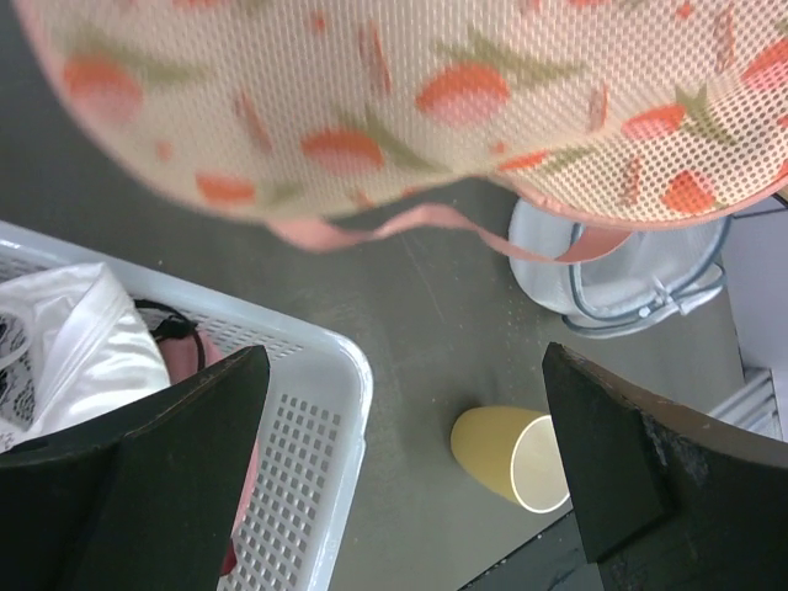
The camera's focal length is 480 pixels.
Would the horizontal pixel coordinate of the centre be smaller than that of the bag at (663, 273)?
yes
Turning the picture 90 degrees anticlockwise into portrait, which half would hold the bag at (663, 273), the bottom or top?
top
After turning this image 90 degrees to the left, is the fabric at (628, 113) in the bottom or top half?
top
